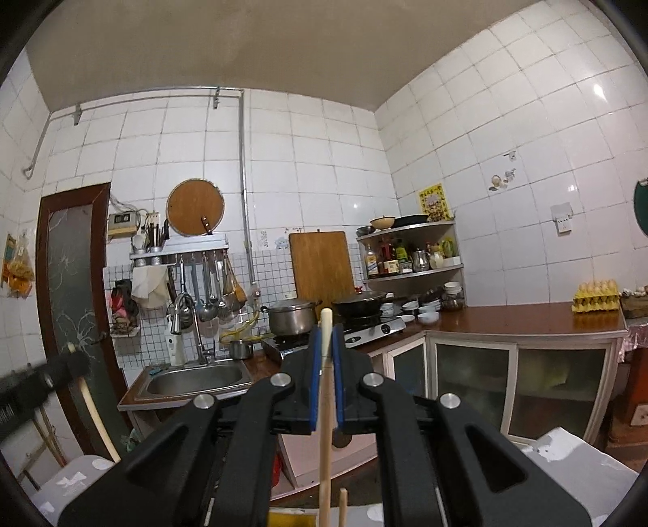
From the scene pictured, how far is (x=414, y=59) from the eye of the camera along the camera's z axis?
4.625 feet

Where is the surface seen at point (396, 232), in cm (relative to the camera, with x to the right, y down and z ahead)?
(50.9, -23.6, 170.9)

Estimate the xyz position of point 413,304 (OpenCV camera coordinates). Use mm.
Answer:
(670, 286, 1787)

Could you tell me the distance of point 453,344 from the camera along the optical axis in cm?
112.1

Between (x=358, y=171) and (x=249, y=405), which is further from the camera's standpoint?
(x=358, y=171)

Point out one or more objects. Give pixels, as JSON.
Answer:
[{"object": "holder", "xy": [292, 519]}, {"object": "egg tray", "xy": [597, 298]}]

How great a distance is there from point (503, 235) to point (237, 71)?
7.171 ft

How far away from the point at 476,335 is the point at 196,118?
7.162 feet

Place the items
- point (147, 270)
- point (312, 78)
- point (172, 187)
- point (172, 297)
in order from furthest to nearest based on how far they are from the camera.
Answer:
point (312, 78) → point (172, 187) → point (172, 297) → point (147, 270)

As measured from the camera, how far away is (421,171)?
1856 millimetres

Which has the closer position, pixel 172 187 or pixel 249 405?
pixel 249 405

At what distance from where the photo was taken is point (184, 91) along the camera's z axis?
1.331m

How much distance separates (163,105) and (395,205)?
2.119 meters

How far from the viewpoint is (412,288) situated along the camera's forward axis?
76.49 inches

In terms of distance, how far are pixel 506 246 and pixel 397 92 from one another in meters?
1.696

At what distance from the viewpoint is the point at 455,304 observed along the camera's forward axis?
5.174ft

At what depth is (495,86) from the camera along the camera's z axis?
106.5cm

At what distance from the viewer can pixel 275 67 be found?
1.395 metres
